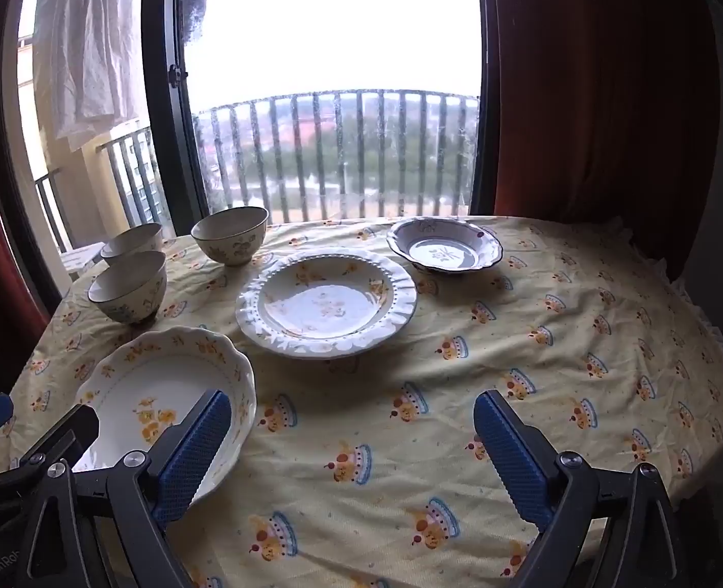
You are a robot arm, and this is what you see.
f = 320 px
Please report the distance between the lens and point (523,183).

The camera is 58.7 centimetres from point (523,183).

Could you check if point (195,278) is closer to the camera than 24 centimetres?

no

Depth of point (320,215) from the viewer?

It's about 79.4 centimetres away.

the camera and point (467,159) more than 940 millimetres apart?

no

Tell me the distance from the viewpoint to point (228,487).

About 19.8 centimetres.

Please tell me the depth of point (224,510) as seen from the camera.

Roughly 18.2 centimetres.

